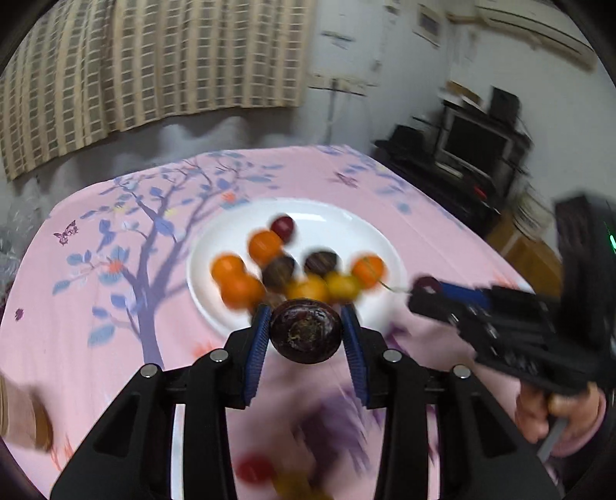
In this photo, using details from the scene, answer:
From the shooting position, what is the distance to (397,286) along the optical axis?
25.7cm

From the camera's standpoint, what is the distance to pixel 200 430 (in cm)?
4.4

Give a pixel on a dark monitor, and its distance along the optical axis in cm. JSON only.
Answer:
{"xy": [476, 144], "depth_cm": 102.0}

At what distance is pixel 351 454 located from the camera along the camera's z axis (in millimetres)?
143

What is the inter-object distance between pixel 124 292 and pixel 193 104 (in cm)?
77.1

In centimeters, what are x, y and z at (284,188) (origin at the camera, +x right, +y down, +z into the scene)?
(-4.0, -12.7, 45.5)

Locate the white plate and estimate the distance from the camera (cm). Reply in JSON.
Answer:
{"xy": [216, 308], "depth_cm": 22.1}

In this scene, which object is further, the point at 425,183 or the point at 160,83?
the point at 425,183

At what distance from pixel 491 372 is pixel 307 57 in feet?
3.532

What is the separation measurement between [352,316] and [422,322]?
0.617ft

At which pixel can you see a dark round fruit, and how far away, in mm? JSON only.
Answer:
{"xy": [306, 332], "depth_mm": 113}

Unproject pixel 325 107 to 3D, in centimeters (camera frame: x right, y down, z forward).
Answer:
(10.5, -72.6, 101.5)

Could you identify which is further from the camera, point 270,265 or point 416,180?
point 416,180

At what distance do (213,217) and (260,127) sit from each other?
78.6cm

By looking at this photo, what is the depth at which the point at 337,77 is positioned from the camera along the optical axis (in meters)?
0.928

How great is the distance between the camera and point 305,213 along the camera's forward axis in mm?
366

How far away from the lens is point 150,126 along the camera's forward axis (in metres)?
0.707

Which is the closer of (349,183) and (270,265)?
(270,265)

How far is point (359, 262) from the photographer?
0.870 feet

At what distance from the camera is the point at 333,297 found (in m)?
0.233
